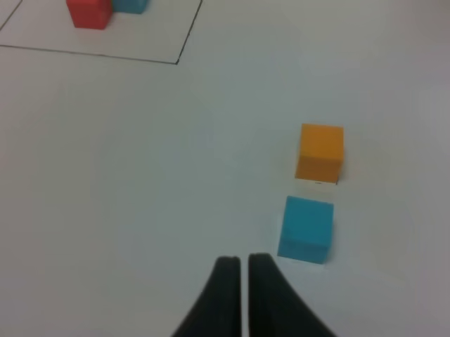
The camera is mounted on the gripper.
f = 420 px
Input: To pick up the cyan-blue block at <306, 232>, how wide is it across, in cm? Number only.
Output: 4.0
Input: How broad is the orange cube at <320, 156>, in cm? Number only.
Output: 4.0
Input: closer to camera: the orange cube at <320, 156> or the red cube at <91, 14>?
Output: orange cube
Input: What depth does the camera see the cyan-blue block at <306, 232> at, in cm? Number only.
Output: 35.0
